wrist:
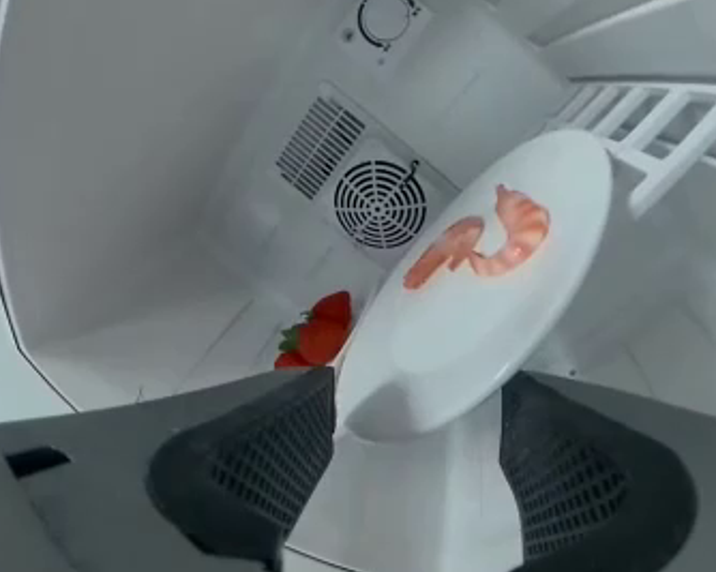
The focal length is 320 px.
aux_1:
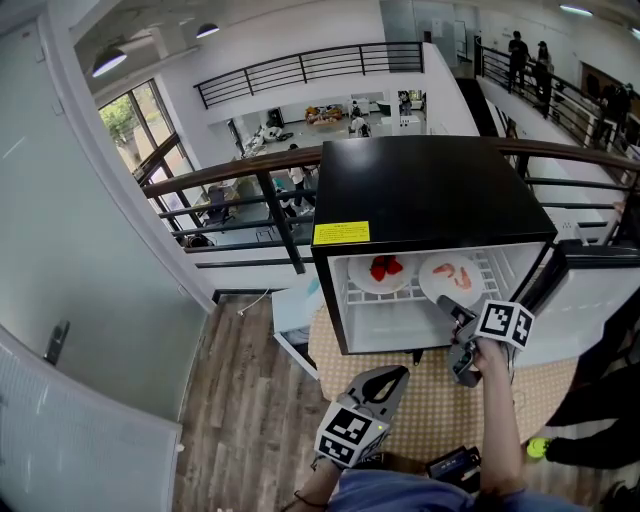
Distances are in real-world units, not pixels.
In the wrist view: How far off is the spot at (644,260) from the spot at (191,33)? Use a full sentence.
As the crow flies, the spot at (191,33) to the spot at (644,260) is 37.3 centimeters.

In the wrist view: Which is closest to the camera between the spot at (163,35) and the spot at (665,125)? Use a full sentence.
Between the spot at (665,125) and the spot at (163,35), the nearer to the camera turns out to be the spot at (665,125).

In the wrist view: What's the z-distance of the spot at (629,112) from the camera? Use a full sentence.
The distance between the camera and the spot at (629,112) comes out to 9.3 centimeters.

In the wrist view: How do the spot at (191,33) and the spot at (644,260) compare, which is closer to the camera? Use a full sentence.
Checking the spot at (191,33) against the spot at (644,260), the one with less depth is the spot at (191,33).

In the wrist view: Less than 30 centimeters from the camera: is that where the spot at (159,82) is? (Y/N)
Y.

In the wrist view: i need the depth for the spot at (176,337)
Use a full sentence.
Seen from the camera, the spot at (176,337) lies at a depth of 28.6 centimeters.

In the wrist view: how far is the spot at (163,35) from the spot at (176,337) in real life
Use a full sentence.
Taking depth into account, the spot at (176,337) and the spot at (163,35) are 24.2 centimeters apart.

